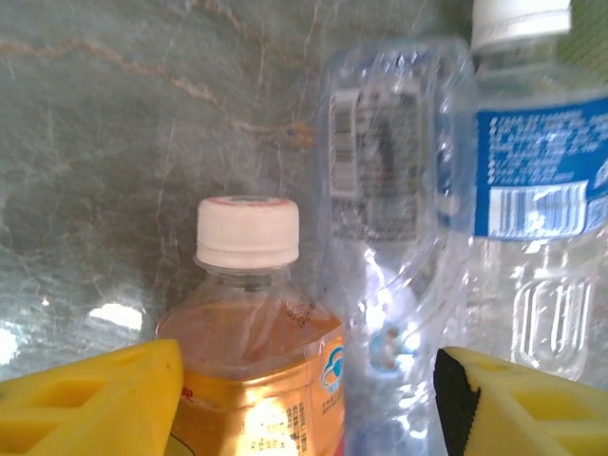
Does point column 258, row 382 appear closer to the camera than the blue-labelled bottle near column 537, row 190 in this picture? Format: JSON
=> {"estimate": true}
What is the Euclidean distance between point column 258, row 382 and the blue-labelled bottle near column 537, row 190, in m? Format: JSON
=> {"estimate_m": 0.106}
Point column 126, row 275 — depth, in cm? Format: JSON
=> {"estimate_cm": 12.8}
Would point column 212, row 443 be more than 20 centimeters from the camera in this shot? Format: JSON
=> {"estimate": false}
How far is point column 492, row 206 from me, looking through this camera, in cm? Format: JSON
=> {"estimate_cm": 12.8}
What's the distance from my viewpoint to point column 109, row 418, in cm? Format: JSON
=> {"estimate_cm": 6.4}
